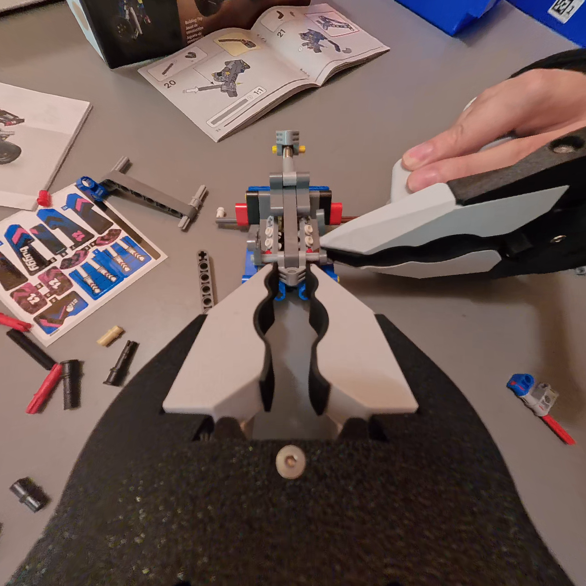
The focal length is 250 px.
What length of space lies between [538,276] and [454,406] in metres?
0.226

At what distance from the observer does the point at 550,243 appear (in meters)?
0.123

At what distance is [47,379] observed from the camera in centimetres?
12.4

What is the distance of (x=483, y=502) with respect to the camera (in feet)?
0.156

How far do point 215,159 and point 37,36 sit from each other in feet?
0.631

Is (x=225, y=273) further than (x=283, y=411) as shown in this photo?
Yes

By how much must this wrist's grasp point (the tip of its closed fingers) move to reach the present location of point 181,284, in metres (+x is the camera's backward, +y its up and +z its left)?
(-0.005, -0.009, 0.072)

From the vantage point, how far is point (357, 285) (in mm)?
179

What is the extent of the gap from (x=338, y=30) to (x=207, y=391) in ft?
1.332

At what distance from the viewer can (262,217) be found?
0.158m

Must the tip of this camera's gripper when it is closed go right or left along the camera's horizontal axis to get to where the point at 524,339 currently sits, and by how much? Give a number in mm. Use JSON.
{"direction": "right", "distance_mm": 174}

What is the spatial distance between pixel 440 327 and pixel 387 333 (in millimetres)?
117

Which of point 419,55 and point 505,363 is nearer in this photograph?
point 505,363

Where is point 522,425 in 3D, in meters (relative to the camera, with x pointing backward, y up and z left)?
(-0.162, -0.087, -0.151)

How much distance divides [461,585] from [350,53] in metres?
0.388

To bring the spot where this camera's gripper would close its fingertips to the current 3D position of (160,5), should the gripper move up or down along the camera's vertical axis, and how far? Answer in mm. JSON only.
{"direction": "up", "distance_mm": 215}

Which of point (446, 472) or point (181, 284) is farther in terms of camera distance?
point (181, 284)

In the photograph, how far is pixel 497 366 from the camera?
6.85 inches

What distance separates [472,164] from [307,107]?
18.6cm

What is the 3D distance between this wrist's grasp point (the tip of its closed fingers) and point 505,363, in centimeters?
16.7

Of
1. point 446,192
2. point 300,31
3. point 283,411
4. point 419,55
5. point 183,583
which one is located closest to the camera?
point 183,583

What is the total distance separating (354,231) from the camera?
0.417ft

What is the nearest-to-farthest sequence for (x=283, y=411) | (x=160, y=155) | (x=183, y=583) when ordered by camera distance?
(x=183, y=583)
(x=283, y=411)
(x=160, y=155)

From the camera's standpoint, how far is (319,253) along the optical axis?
14.3 cm

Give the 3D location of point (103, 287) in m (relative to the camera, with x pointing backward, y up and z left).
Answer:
(-0.149, 0.003, 0.115)

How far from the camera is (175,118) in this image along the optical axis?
20.6 centimetres

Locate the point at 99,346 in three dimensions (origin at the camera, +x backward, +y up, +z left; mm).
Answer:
(-138, -30, 109)
